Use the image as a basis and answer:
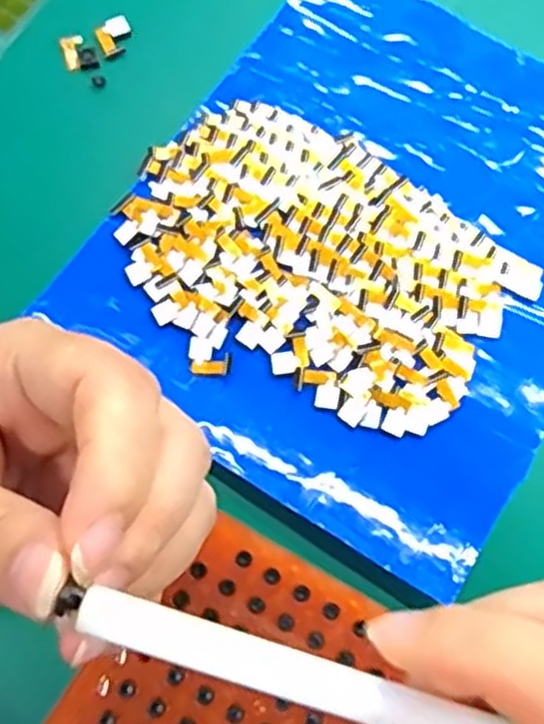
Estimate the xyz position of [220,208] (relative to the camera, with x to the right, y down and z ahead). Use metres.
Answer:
(-0.021, -0.064, 0.321)

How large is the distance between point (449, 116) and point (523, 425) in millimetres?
143

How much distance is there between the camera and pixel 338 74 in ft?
1.132

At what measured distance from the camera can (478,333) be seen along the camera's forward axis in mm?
300

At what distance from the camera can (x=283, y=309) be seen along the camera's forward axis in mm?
303

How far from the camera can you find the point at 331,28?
1.155ft

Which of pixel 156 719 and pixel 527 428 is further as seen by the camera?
pixel 527 428

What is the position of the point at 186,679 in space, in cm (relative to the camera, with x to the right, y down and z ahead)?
(-2.2, 8.1, 19.5)

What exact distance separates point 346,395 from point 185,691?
0.132m

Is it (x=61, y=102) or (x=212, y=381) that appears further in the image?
(x=61, y=102)

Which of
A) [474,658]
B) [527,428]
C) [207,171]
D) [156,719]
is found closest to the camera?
[474,658]

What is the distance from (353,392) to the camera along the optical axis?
29.3 centimetres

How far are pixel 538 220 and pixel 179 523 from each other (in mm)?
220

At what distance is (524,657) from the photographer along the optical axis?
12.0cm

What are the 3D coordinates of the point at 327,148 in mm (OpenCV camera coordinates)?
(24, -92, 329)

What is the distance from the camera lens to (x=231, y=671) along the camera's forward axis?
136 millimetres

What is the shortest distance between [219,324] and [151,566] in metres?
0.154

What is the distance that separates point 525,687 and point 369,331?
7.52 inches

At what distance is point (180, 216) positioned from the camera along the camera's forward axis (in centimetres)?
31.9

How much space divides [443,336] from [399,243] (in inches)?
1.71

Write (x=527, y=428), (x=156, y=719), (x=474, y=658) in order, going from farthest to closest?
(x=527, y=428) > (x=156, y=719) > (x=474, y=658)

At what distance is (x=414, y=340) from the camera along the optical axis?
298 millimetres
